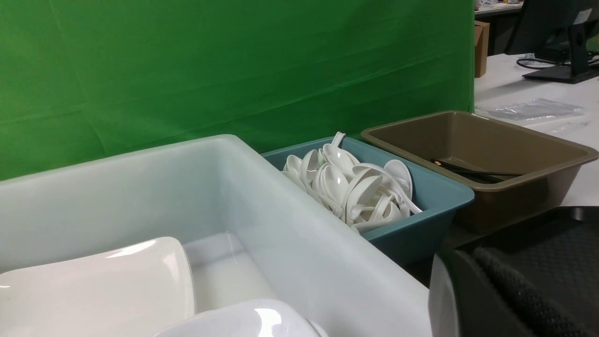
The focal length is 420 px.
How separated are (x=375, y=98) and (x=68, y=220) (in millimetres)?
523

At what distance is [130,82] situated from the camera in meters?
0.563

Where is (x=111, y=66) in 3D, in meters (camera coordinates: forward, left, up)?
(0.546, 0.244, 0.138)

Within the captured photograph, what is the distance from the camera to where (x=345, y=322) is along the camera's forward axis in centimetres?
34.2

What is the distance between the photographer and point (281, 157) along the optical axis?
68.3cm

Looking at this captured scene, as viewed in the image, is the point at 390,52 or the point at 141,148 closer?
the point at 141,148

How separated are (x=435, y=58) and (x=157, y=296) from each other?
635 mm

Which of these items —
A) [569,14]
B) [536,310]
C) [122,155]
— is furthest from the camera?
[569,14]

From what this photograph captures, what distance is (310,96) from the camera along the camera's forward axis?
70.0 cm

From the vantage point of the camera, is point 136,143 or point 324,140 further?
point 324,140

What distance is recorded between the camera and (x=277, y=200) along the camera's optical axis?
440 mm

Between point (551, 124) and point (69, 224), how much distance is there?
3.272ft

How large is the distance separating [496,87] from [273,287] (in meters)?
1.167

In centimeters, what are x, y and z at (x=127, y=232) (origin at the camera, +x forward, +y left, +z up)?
(57.3, 23.5, -7.9)

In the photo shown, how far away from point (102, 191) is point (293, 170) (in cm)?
25.5

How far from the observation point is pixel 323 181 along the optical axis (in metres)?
0.581

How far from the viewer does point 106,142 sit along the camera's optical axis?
1.880 feet

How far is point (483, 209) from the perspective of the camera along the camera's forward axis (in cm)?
54.5

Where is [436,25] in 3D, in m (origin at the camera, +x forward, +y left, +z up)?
(0.778, -0.249, 0.271)

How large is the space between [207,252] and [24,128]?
0.276m

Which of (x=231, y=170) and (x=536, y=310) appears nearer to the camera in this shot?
(x=536, y=310)

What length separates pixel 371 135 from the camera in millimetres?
754

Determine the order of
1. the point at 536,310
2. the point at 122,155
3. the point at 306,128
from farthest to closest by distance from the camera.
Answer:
the point at 306,128, the point at 122,155, the point at 536,310
